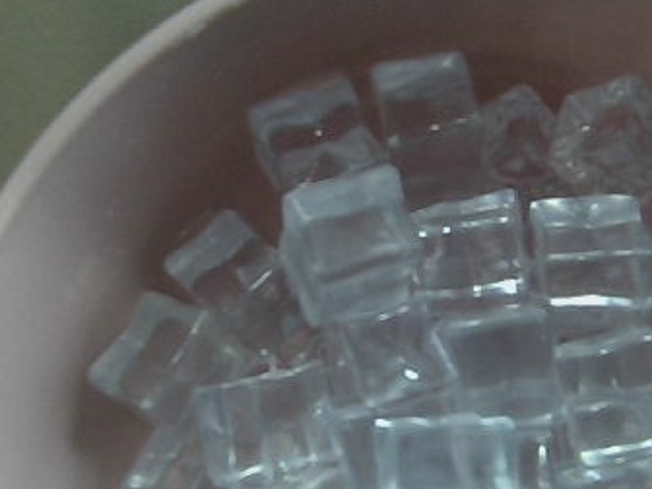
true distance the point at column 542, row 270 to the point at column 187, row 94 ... 7.8 cm
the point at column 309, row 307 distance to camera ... 17.3 cm
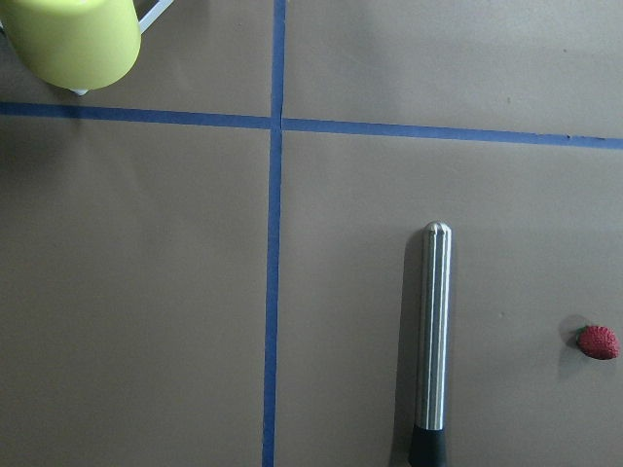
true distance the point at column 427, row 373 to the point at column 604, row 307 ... 18.5 cm
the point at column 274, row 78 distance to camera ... 37.1 cm
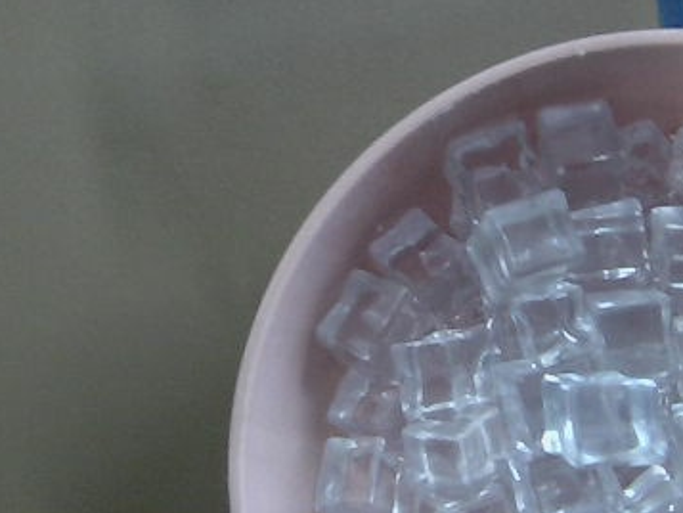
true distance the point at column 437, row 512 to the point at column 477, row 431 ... 2.6 cm
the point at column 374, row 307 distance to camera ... 25.5 cm
